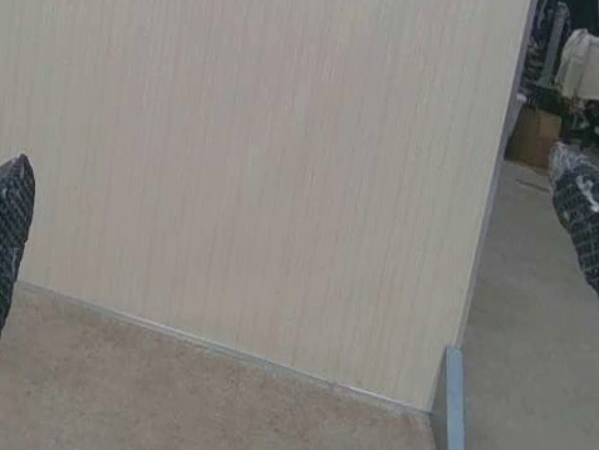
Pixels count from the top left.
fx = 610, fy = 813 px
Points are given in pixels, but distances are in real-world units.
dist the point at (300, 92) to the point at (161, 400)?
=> ~16.6 inches
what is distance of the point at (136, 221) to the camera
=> ~41.4 inches
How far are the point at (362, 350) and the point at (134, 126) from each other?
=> ~19.1 inches
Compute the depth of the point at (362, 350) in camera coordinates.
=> ~42.9 inches
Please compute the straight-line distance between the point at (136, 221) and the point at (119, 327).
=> ~5.6 inches
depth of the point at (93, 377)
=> ~36.5 inches
